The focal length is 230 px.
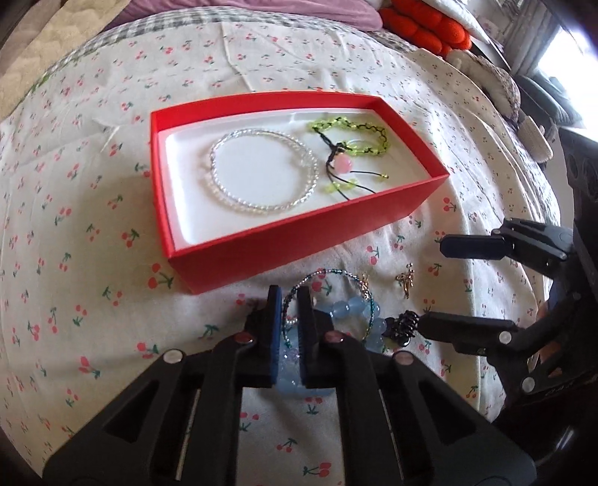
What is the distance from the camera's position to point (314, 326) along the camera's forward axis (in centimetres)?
8.6

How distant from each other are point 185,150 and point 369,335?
155 mm

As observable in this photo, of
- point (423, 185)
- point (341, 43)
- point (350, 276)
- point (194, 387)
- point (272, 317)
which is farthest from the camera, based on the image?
point (341, 43)

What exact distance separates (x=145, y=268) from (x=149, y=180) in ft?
0.21

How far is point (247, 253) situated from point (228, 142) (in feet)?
0.23

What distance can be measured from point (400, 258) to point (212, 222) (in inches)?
5.35

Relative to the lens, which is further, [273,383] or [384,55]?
[384,55]

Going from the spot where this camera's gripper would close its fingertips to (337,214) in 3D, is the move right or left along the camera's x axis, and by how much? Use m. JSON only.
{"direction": "right", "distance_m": 0.022}

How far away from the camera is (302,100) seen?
0.456ft

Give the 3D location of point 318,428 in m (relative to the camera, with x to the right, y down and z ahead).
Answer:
(0.017, 0.109, 0.095)

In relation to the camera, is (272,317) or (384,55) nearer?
(272,317)

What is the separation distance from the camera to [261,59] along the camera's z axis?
0.813ft

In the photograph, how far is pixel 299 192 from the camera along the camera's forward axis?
0.12 meters

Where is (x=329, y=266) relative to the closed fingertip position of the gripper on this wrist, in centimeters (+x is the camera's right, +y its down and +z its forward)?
(2.6, -1.6, 1.3)

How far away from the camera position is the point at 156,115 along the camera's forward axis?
3.95 inches

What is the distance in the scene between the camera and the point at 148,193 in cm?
12.9

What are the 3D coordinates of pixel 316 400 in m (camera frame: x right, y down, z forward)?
(0.015, 0.093, 0.105)

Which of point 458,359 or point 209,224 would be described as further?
point 458,359

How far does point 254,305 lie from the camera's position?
12.3cm

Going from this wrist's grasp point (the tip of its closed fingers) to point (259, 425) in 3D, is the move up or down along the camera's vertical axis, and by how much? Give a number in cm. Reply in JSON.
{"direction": "down", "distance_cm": 6.7}

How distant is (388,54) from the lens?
0.34 metres

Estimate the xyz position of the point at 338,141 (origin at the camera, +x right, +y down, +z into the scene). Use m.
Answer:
(0.033, -0.065, 0.146)

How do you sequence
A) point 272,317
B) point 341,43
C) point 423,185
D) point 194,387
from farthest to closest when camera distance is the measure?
point 341,43 → point 423,185 → point 272,317 → point 194,387

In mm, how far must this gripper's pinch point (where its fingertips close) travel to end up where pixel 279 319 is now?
39

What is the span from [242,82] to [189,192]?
6.74 inches

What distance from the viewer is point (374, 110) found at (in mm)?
170

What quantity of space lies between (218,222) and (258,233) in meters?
0.03
